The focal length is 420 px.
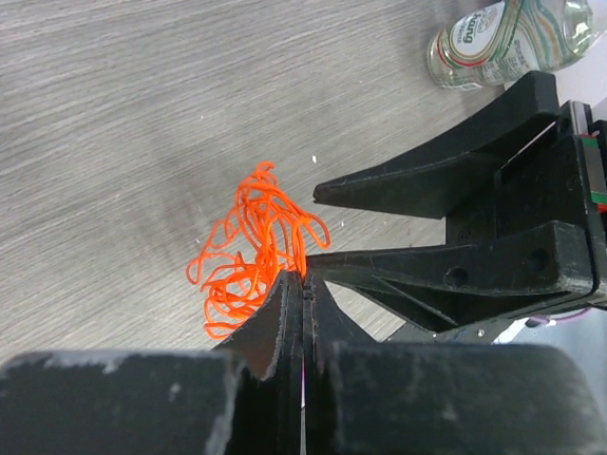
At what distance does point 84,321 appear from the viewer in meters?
0.258

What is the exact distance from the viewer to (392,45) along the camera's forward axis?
0.366m

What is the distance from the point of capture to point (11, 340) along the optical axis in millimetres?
238

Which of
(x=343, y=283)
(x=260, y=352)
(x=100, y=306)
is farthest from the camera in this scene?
(x=100, y=306)

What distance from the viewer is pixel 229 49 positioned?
0.288m

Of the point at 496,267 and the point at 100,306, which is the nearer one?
the point at 496,267

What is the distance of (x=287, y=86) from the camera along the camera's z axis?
1.034 feet

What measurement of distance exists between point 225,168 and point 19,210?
12.6 centimetres

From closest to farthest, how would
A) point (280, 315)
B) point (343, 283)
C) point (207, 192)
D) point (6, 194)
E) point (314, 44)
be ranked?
point (280, 315) < point (343, 283) < point (6, 194) < point (207, 192) < point (314, 44)

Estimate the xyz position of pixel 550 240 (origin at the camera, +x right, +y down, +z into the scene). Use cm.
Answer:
(7.9, 0.4, 13.0)

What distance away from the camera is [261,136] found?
1.010 ft

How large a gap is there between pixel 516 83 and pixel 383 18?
232 millimetres

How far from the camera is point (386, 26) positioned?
360mm

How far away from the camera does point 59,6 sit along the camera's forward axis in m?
0.234

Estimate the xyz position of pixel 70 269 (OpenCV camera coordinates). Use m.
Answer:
(-0.141, 0.026, 0.251)

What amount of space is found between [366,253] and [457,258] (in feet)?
0.136

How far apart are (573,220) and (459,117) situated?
313 millimetres

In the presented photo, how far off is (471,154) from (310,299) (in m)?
0.109

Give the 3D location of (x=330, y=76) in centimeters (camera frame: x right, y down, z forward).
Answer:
(2.2, -12.2, 33.5)

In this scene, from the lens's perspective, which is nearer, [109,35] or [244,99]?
[109,35]

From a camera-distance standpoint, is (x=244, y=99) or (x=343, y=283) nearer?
(x=343, y=283)

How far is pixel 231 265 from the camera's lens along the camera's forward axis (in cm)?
28.4

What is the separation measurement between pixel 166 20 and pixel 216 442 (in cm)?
28.9
